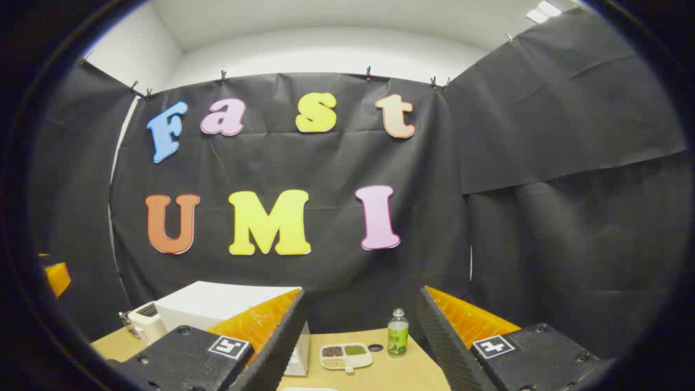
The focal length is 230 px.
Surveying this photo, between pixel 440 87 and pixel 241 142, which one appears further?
pixel 440 87

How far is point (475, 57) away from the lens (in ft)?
3.851

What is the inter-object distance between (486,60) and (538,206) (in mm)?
771

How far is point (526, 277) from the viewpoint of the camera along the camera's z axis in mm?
569

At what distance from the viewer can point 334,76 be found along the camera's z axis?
100.0 centimetres

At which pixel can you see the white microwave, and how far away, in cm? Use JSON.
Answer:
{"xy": [214, 303], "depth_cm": 47.9}

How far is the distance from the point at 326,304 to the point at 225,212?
1.974ft

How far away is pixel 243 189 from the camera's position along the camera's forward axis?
0.854 meters

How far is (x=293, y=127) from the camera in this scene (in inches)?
36.71

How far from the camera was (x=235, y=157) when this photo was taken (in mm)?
864

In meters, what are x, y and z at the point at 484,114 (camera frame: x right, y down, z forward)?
(0.600, -0.413, 0.791)

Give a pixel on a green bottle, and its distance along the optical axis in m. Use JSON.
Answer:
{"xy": [397, 333], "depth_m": 0.503}

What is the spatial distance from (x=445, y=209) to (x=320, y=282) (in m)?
0.660

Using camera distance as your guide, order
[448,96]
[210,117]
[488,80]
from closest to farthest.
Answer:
[488,80]
[210,117]
[448,96]

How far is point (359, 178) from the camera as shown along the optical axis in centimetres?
94.4

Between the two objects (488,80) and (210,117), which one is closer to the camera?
(488,80)

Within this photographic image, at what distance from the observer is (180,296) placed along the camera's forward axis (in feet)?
1.533

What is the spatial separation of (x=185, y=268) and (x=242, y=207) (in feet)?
1.373

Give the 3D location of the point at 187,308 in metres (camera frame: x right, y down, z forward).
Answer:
(-0.430, 0.331, 0.406)
